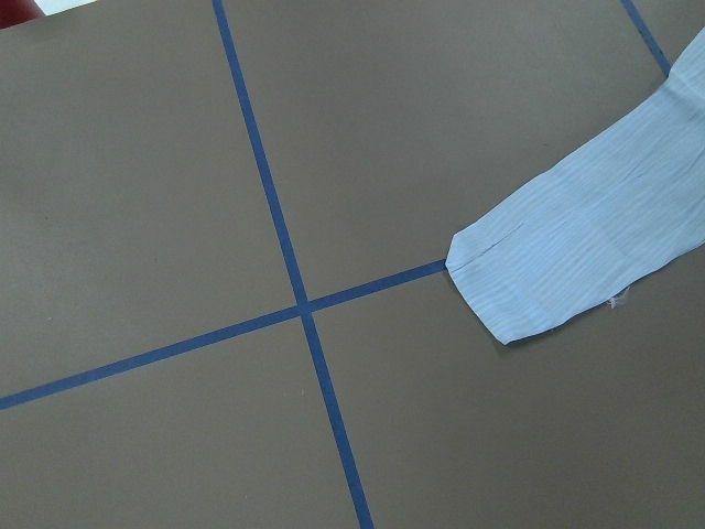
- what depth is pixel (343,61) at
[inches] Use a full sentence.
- Pixel (343,61) sits 20.3 inches from the camera.
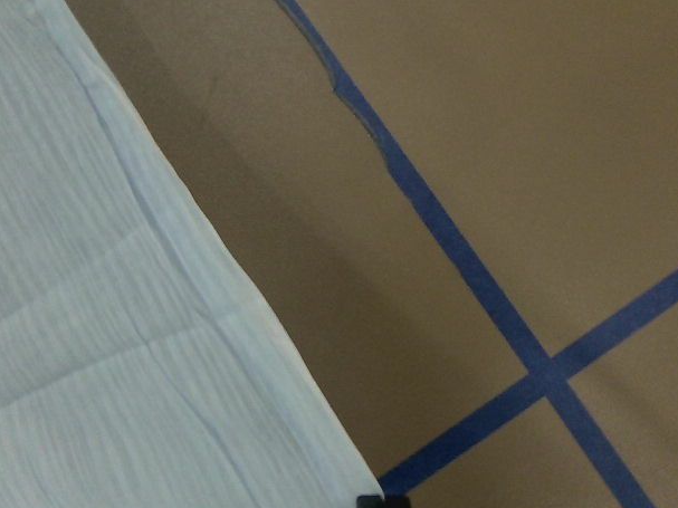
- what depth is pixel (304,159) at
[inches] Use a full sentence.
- Pixel (304,159) sits 8.3 inches from the camera.
